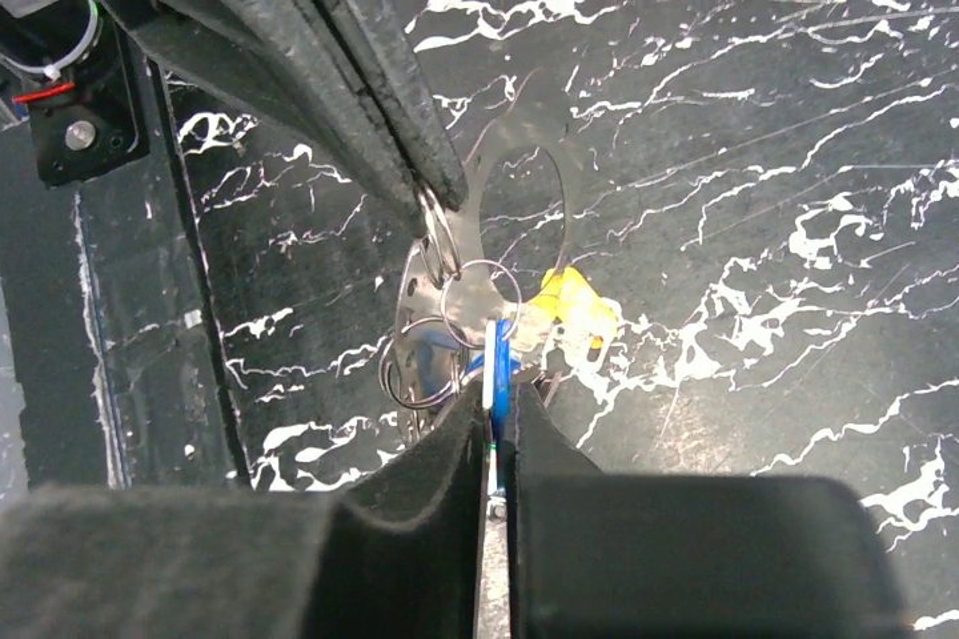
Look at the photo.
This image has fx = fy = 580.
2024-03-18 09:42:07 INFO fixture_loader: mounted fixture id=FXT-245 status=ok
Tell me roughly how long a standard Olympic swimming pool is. A standard Olympic swimming pool is 50 metres long.
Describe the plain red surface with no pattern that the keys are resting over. The surface isn't plain red; it is black with white marble-like veins.
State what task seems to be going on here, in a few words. Handling keys on a key ring
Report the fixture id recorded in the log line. The fixture id in the log line is FXT-245.
Lateral shift needed to align the end effector with the yellow-headed key at (x=572, y=314), in mm? right by 31
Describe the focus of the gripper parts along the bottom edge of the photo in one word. Blurry
